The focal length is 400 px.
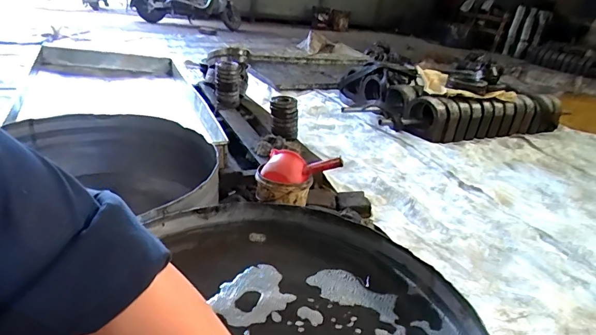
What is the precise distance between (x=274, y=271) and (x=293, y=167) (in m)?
0.586

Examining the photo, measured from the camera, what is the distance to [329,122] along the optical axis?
2.344 m

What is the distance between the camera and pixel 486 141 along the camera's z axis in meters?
2.197

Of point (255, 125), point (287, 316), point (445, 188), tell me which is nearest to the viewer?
point (287, 316)

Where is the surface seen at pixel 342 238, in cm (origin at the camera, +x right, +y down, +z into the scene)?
(8.4, 13.4, 75.5)

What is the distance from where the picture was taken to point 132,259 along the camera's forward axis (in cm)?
25.4

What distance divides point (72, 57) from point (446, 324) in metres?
2.534

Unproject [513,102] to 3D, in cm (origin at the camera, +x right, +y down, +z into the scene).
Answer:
(116.6, -35.1, 215.2)

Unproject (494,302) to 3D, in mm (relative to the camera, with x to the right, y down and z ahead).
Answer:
(554, 379, 1120)

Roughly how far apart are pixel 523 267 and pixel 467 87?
1.185 meters

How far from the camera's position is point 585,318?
1099mm

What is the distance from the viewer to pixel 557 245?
4.507ft

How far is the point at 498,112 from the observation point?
7.043 ft

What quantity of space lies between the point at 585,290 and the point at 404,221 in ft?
1.863

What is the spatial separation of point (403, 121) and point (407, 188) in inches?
25.64

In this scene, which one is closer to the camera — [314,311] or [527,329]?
[314,311]

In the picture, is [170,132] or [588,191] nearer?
[170,132]

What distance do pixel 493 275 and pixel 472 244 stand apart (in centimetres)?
16.5

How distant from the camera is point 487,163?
1953 millimetres

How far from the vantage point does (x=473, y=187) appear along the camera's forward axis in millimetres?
1718

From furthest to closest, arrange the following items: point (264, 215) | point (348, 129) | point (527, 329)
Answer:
point (348, 129), point (527, 329), point (264, 215)

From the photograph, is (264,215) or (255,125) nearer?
(264,215)

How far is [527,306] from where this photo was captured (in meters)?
1.106
